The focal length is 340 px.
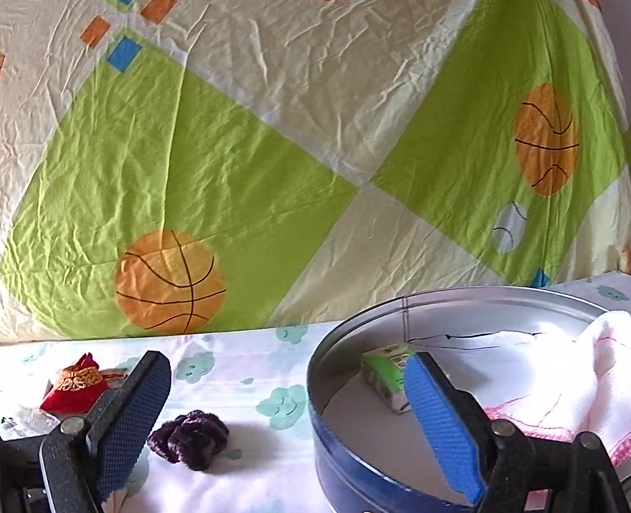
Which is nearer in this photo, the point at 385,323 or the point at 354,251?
the point at 385,323

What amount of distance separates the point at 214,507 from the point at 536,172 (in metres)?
0.527

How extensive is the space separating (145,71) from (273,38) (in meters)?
0.155

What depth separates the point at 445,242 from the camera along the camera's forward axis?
433 mm

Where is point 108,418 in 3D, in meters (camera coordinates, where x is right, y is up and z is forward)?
(-0.052, -0.042, 0.068)

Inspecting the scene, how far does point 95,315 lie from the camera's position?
39.7cm

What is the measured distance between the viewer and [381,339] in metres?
0.322

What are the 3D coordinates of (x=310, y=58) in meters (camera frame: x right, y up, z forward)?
(-0.001, 0.222, 0.338)

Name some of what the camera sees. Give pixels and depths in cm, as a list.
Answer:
- tin (393, 482): 11.5 cm

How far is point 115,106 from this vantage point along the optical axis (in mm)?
327

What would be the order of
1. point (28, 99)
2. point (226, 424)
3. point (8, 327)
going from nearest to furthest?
point (226, 424), point (28, 99), point (8, 327)

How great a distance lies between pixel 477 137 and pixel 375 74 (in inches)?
6.36

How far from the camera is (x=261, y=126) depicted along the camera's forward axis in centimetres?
35.1

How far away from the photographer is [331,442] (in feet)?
0.499

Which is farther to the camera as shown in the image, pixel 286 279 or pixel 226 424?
pixel 286 279

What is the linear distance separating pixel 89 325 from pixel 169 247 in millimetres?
189

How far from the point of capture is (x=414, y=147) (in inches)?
15.21

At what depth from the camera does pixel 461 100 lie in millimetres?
377
